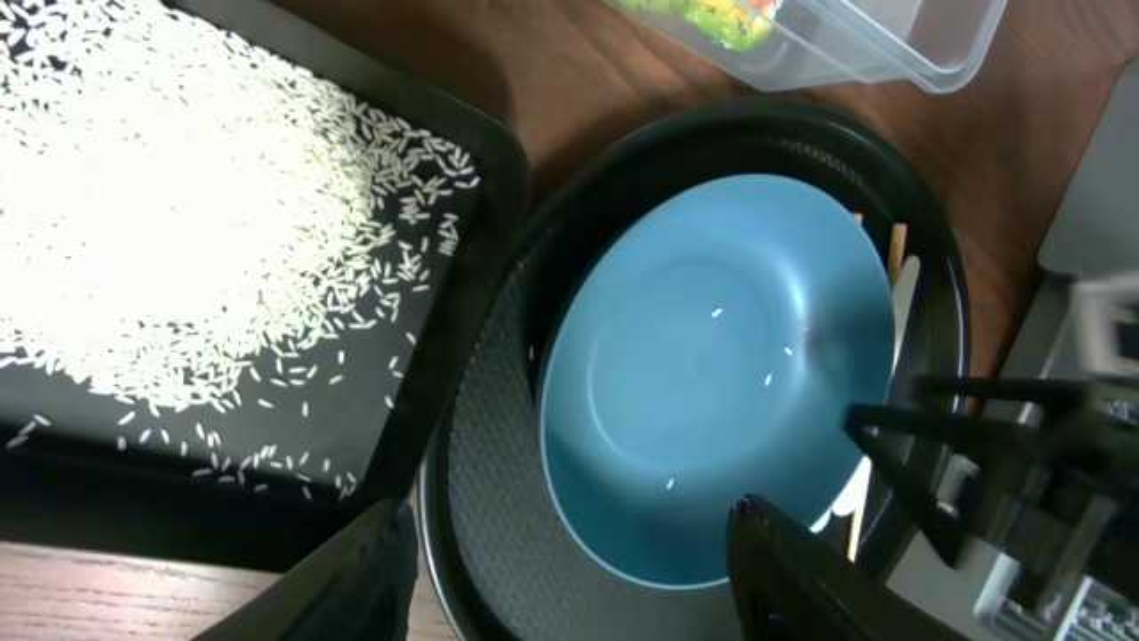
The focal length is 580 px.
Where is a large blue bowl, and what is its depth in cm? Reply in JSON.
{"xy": [725, 339], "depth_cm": 31.7}
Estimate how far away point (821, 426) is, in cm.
32.5
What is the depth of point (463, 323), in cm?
25.0
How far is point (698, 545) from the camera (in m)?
0.305
